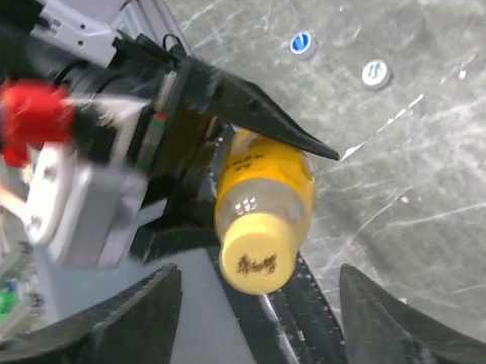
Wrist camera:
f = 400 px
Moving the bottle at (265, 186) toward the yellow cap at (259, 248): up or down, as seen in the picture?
Down.
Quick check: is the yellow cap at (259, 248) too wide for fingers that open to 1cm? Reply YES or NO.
YES.
